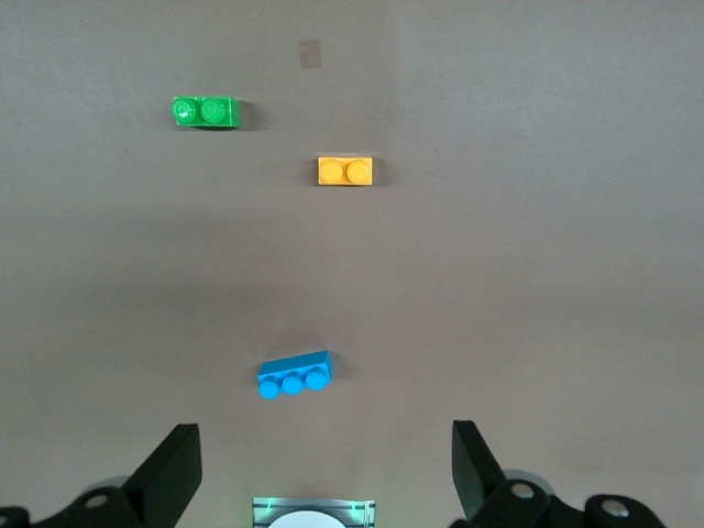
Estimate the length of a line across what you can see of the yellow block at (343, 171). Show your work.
Physical size ~ 6.0 cm
Edges: (319, 171), (372, 171)
Apparent size = 372 - 319 = 53 px
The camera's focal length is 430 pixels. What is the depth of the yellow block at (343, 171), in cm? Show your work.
Depth = focal length * physical size / apparent size = 430 * 6.0 / 53 = 48.7 cm
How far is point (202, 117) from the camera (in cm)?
46.5
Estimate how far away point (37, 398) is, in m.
0.62
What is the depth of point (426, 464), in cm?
65.6
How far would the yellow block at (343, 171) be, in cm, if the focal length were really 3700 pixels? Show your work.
Depth = focal length * physical size / apparent size = 3700 * 6.0 / 53 = 418.9 cm
